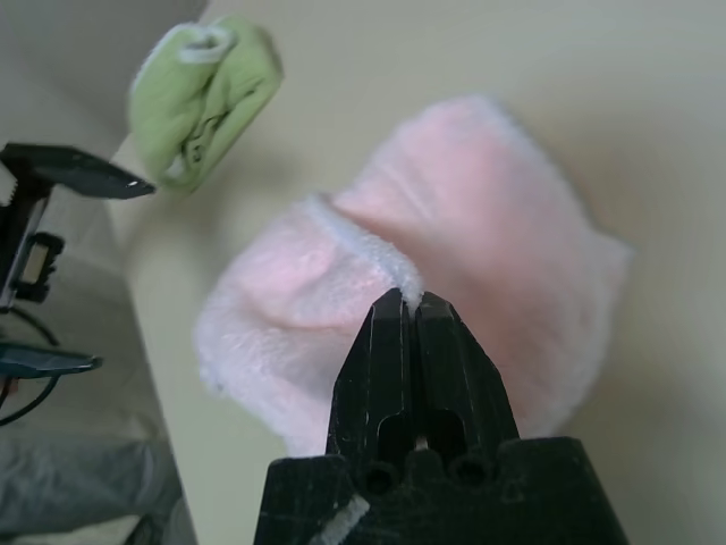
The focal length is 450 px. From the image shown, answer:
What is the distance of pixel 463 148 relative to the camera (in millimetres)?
202

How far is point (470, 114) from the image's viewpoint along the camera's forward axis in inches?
8.22

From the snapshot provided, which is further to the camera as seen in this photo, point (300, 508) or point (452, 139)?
point (452, 139)

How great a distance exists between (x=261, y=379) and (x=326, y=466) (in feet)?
0.32

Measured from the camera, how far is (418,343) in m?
0.11

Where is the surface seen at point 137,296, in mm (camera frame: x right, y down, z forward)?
(-189, 21, 385)

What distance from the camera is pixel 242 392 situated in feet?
0.54

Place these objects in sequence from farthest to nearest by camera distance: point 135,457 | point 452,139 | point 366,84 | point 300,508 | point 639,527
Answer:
point 135,457 > point 366,84 > point 452,139 > point 639,527 > point 300,508

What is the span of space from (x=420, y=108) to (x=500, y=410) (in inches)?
9.25

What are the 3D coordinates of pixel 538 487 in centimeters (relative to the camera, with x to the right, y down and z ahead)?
(2.5, 2.9, 6.0)

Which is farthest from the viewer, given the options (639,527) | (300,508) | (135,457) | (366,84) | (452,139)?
(135,457)

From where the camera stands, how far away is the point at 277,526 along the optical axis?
0.06 m

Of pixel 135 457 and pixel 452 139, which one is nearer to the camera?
pixel 452 139

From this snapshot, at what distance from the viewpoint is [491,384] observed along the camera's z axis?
0.297 ft

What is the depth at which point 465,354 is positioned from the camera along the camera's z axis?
0.319 ft

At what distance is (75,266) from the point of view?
911 millimetres

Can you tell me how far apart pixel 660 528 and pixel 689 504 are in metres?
0.01

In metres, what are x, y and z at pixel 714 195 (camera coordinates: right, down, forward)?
(0.134, -0.029, 0.166)

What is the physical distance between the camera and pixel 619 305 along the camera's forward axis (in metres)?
0.17

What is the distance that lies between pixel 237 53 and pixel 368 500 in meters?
0.40

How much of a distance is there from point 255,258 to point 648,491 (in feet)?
0.56

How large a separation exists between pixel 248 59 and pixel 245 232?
0.16 metres

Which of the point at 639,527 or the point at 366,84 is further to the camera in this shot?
the point at 366,84
